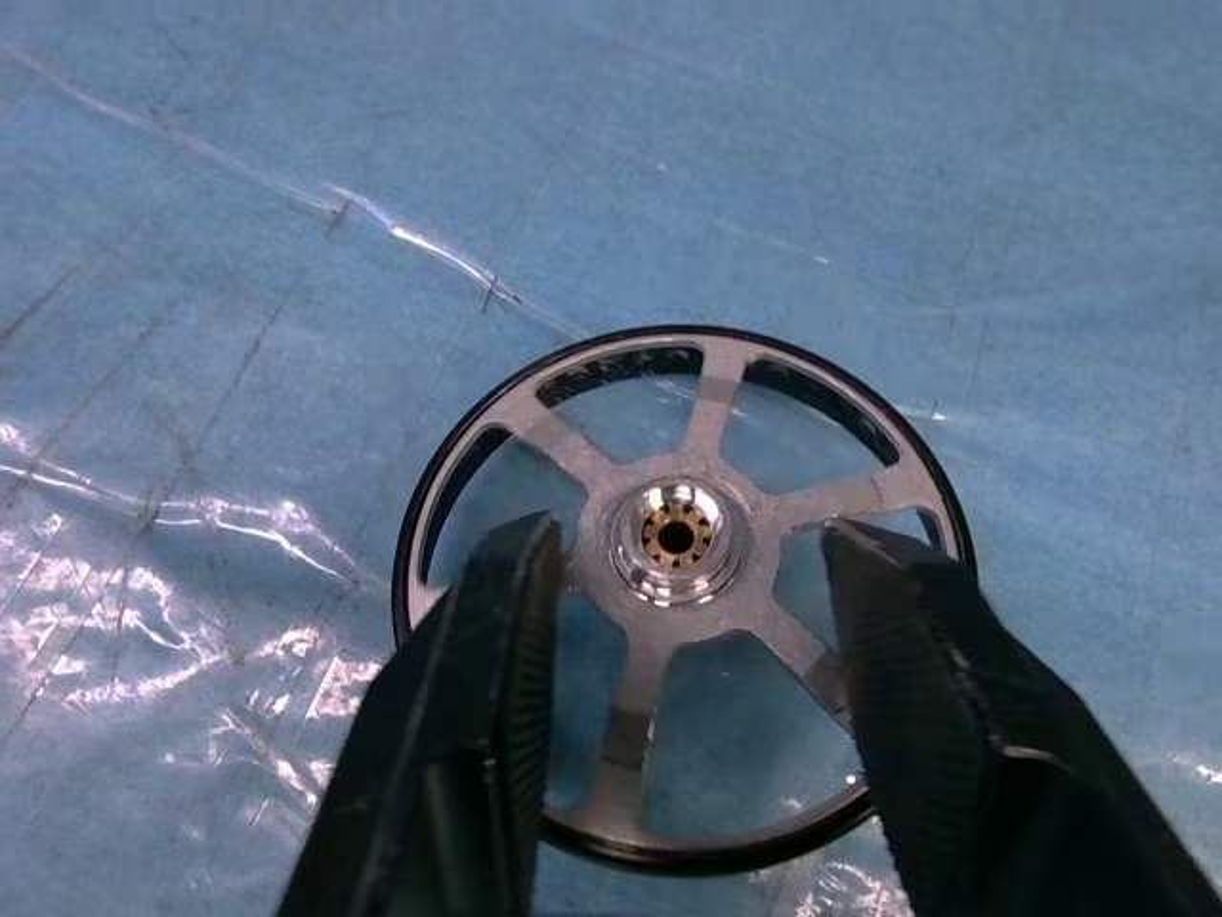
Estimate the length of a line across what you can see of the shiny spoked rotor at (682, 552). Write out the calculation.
Real size ≈ 9.0 cm
Edge pixels: (562, 846), (771, 339)
Size in pixels = sqrt((771 - 562)^2 + (846 - 339)^2) = 548 px
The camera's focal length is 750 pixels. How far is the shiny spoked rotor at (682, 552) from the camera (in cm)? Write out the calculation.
Distance = focal length * real size / size in pixels = 750 * 9.0 / 548 = 12.3 cm
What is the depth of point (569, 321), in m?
0.144
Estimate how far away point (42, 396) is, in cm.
13.8
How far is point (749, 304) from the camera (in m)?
0.147
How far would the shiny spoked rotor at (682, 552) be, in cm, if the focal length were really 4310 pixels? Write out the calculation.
Distance = focal length * real size / size in pixels = 4310 * 9.0 / 548 = 70.8 cm
